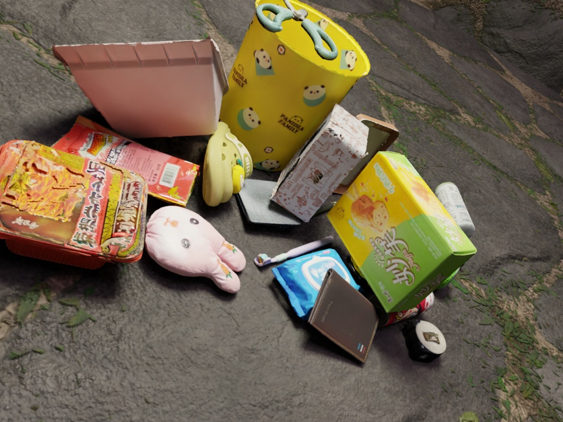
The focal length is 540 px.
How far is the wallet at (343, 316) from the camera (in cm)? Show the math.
Opposite edges: (329, 269), (363, 362)
True span ≈ 15.0 cm
Span in pixels = sqrt((363 - 329)^2 + (362 - 269)^2) = 99 px
Depth = focal length * true span / span in pixels = 540 * 15.0 / 99 = 81.8 cm
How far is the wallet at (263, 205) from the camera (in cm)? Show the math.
Opposite edges: (236, 194), (301, 223)
True span ≈ 12.4 cm
Span in pixels = sqrt((301 - 236)^2 + (223 - 194)^2) = 71 px
Depth = focal length * true span / span in pixels = 540 * 12.4 / 71 = 94.3 cm
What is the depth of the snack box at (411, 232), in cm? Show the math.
Opposite edges: (355, 179), (437, 286)
True span ≈ 21.5 cm
Span in pixels = sqrt((437 - 355)^2 + (286 - 179)^2) = 135 px
Depth = focal length * true span / span in pixels = 540 * 21.5 / 135 = 86.0 cm
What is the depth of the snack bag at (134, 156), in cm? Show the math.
Opposite edges: (63, 136), (192, 190)
True span ≈ 21.2 cm
Span in pixels = sqrt((192 - 63)^2 + (190 - 136)^2) = 140 px
Depth = focal length * true span / span in pixels = 540 * 21.2 / 140 = 81.8 cm
